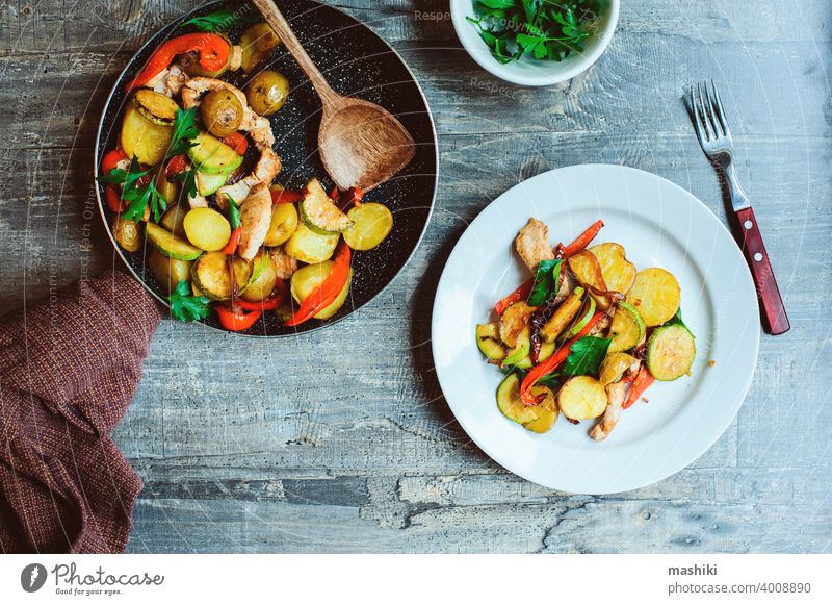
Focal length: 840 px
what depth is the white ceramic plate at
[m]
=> ~0.673 m
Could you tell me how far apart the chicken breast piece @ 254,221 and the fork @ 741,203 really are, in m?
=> ~0.389 m
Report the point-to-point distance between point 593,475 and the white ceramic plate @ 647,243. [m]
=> ~0.191 m
